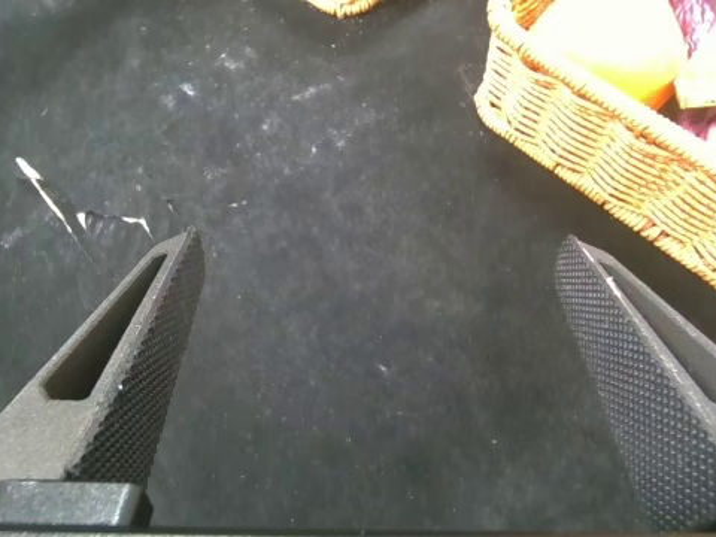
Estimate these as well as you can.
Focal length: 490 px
Depth of the point at (190, 488) from the viewer? A rough figure will do. Spell it out.
twenty-three centimetres

Please tell me the depth of the point at (670, 231) as seen from the camera. A rough figure will do. Spell it out.
twenty-four centimetres

Quick one: the point at (214, 419) or the point at (379, 132), which is farther out from the camera?
the point at (379, 132)

